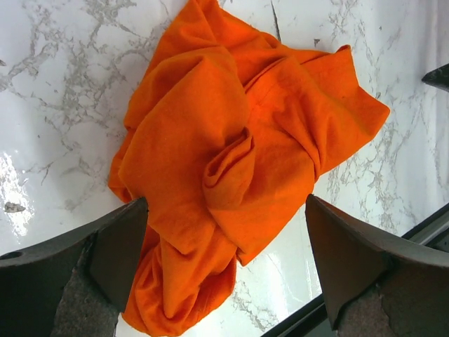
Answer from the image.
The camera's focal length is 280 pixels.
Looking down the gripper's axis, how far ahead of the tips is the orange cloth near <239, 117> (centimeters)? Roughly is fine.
7 cm from the fingertips.
